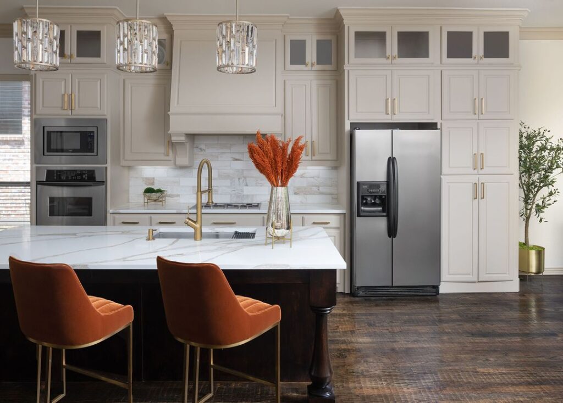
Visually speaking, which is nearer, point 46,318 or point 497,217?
point 46,318

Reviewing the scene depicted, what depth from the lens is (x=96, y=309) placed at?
2.05 metres

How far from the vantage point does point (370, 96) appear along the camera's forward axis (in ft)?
15.6

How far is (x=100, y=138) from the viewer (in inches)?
184

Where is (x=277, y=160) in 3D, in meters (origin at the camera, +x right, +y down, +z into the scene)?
(-0.02, -0.22, 2.62)

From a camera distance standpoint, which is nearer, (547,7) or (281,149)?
(281,149)

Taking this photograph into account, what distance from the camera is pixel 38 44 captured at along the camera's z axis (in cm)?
238

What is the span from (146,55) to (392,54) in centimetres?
292

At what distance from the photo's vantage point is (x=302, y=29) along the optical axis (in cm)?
501

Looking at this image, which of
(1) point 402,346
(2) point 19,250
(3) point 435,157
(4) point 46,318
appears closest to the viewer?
(4) point 46,318

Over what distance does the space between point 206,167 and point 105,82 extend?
1.48 meters

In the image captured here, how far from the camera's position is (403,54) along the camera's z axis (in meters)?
4.75

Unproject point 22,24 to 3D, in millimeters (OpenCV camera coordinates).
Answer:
(-1244, -850, 2359)

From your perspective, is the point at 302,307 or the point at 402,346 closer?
the point at 302,307

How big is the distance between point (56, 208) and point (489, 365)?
12.8 feet

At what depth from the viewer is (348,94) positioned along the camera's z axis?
474 cm

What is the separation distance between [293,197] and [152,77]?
1.94 m

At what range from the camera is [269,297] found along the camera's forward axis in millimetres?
2668

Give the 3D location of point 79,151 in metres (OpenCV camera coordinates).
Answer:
(-1.92, -0.47, 4.66)

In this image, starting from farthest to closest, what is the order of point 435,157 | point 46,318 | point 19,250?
point 435,157, point 19,250, point 46,318

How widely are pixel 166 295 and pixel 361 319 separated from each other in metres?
2.27

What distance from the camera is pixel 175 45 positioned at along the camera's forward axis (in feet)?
16.1

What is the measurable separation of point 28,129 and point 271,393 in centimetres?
418
